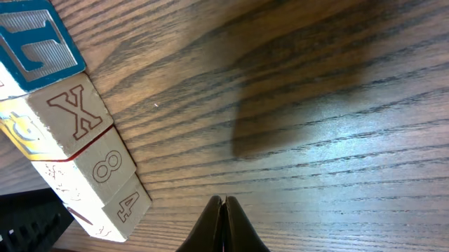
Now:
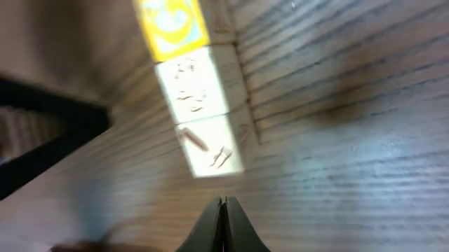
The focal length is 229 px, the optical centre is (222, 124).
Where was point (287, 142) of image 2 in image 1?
[176, 201]
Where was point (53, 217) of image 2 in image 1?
out of view
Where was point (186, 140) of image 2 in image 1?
[76, 216]
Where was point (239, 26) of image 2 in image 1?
[114, 111]
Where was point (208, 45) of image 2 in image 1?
[68, 158]
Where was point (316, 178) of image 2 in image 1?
hidden
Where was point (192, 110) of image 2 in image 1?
[72, 199]
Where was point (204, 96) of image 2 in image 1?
[78, 193]
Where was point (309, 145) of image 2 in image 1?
[193, 206]
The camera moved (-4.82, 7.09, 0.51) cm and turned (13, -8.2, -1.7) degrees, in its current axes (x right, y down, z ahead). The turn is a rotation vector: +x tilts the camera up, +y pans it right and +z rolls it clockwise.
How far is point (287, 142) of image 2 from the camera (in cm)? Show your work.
Same point in image 1: (176, 201)
Lens distortion: small
Without the rotation = (176, 201) rotated by (-13, 8.2, 1.7) degrees = (203, 261)
Parallax in y = 261 - 142 = 119 px
Pixels from centre = 261 - 124 = 137 px
Depth = (focal length * move down - pixels from centre * move ahead) / parallax = (229 * 7.09 - 137 * 0.51) / 119 = (1623.61 - 69.87) / 119 = 1553.74 / 119 = 13.1 cm
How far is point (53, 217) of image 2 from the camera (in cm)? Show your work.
Same point in image 1: out of view, so can't triangulate
Depth ~ 31.3 cm
